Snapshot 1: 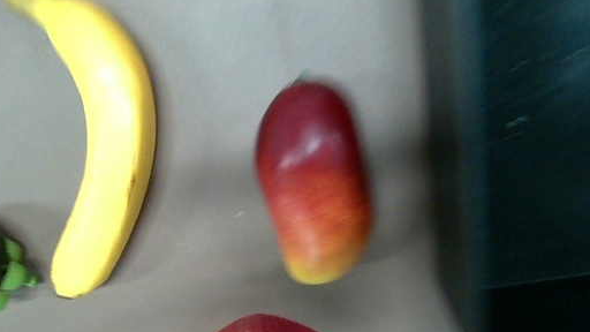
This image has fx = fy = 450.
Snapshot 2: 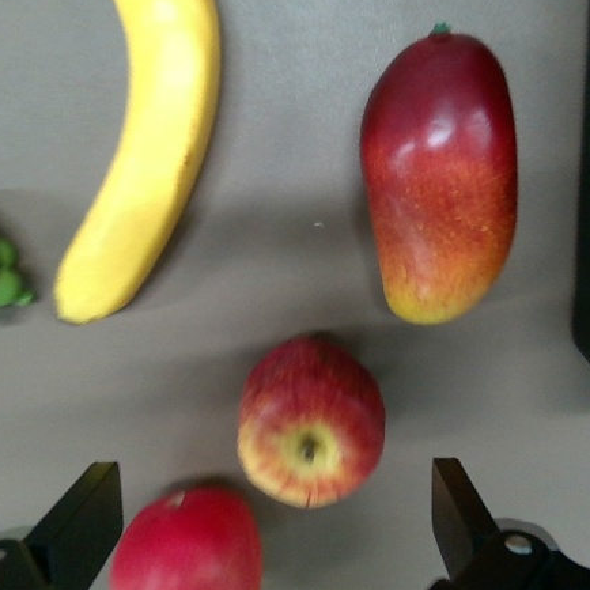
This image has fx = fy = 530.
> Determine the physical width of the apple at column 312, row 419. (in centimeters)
6.4
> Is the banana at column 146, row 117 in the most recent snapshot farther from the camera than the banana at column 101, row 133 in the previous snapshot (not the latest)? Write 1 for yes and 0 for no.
0
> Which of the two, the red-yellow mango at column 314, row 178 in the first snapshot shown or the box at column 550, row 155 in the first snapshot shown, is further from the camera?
box
